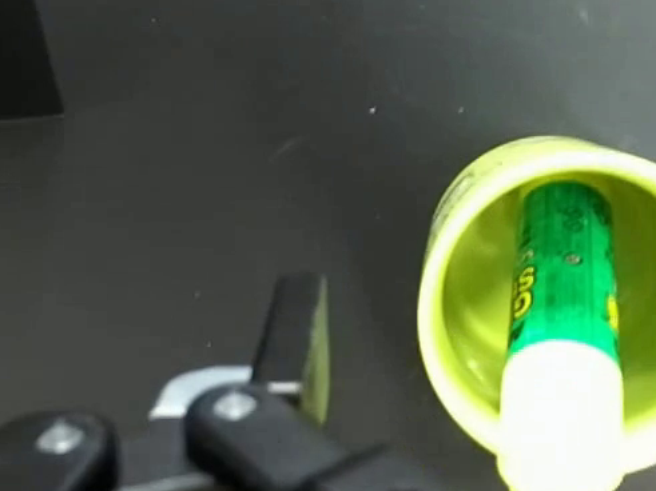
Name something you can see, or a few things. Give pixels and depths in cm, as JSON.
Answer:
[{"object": "glue", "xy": [564, 291], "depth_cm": 26.2}]

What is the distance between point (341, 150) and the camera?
0.346 meters

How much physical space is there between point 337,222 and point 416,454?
0.091 m

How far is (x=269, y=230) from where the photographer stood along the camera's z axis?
35.4 cm

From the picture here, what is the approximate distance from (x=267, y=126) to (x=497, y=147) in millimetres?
81

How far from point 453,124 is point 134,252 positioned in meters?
0.124

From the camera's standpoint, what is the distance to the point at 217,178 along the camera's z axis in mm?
353

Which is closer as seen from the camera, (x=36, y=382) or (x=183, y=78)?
(x=183, y=78)

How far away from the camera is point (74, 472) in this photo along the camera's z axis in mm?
105

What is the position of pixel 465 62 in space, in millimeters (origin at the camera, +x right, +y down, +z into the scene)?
(48, -64, 336)

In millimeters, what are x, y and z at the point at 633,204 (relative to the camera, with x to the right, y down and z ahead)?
(101, -13, 316)

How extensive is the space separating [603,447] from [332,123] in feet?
0.514

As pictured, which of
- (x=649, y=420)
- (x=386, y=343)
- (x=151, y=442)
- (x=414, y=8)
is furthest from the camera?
(x=386, y=343)

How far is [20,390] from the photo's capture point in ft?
1.232

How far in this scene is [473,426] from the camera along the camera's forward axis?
260 millimetres

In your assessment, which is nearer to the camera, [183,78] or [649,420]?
[649,420]

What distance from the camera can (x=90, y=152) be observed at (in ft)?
1.170

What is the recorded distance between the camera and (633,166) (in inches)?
9.51
